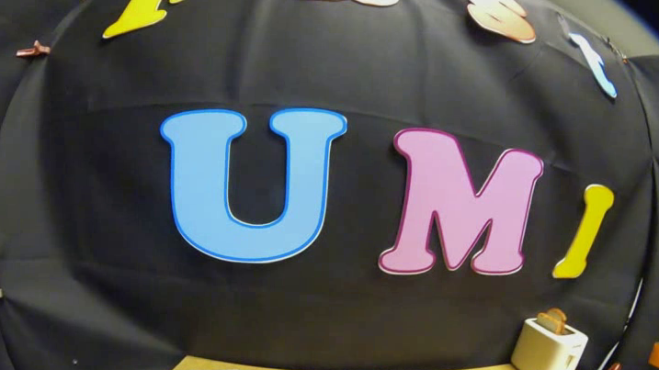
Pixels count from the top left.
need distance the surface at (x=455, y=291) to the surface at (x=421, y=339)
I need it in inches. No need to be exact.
6 in
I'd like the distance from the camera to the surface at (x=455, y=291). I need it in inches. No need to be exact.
22 in
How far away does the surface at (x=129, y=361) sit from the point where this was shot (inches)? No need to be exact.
19 in
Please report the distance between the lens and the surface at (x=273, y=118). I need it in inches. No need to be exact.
20 in
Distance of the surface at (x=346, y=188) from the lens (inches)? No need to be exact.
21 in
